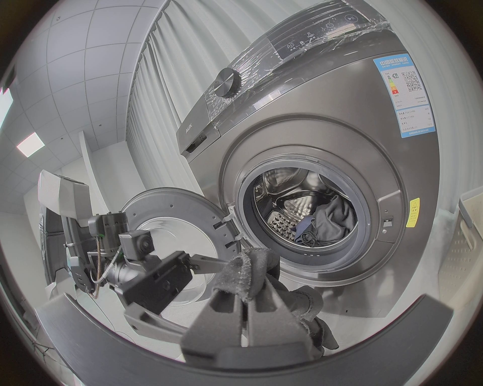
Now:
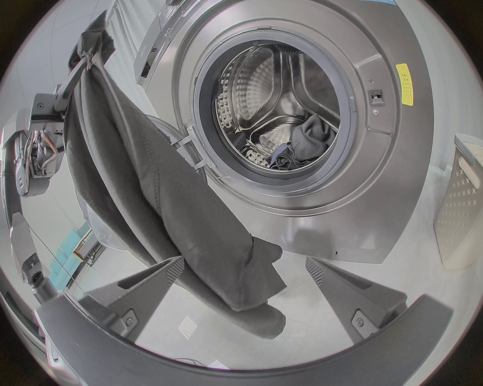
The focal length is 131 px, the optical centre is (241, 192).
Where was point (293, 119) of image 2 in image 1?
[316, 192]
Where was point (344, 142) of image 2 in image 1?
[358, 247]
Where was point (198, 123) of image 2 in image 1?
[240, 208]
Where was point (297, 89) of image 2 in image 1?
hidden
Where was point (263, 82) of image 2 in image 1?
hidden
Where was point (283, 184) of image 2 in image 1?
[308, 262]
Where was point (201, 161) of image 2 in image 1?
[238, 235]
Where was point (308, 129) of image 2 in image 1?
[330, 213]
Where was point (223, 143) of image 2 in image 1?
[258, 221]
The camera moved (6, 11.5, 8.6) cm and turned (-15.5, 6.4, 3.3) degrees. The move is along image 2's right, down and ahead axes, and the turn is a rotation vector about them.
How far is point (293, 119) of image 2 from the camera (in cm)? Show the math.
Match in image 1: (316, 192)
Lens distortion: too large to triangulate
Depth ≈ 42.1 cm
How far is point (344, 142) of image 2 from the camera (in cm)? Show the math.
Match in image 1: (358, 247)
Lens distortion: too large to triangulate
Depth ≈ 16.0 cm
